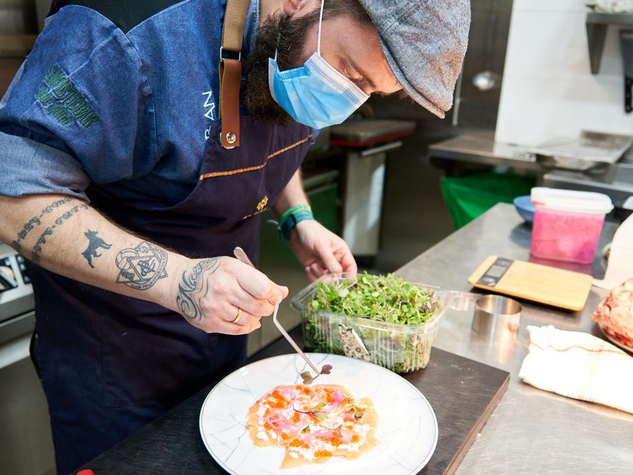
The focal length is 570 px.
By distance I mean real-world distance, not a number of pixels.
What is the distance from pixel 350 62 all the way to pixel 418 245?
10.2 ft

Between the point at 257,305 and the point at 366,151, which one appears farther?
the point at 366,151

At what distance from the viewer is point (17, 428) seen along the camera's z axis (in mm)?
1845

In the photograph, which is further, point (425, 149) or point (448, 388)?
point (425, 149)

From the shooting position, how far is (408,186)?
154 inches

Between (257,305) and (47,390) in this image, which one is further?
(47,390)

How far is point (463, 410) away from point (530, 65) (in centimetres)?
289

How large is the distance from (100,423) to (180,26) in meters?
0.82

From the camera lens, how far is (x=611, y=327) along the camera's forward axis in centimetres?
121

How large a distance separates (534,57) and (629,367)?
8.81ft

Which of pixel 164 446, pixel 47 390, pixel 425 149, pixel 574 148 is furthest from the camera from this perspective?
pixel 425 149

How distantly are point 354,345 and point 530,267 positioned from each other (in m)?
0.73

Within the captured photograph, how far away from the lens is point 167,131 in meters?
0.97

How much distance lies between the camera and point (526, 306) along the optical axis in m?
1.41

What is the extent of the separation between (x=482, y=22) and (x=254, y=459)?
3.30m

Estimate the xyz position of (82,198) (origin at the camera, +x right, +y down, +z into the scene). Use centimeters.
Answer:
(-39, -6, 94)

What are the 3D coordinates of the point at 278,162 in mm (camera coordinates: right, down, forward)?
(-83, -167, 1255)

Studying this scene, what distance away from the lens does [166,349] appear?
3.93 feet

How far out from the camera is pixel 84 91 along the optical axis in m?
0.87

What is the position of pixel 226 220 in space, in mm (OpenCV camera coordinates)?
(-188, -35, 1180)

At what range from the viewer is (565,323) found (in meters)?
1.32

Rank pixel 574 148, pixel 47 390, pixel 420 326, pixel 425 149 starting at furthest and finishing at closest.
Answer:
pixel 425 149 → pixel 574 148 → pixel 47 390 → pixel 420 326

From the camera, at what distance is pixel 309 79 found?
0.97m
